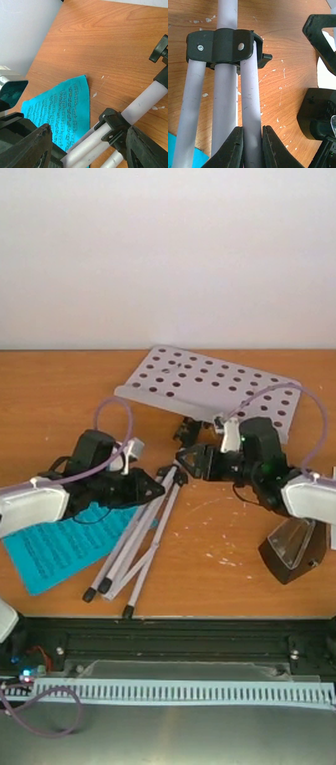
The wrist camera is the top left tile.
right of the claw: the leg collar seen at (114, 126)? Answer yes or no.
yes
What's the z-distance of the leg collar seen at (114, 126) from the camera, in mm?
The camera is 139 mm from the leg collar seen at (114, 126).
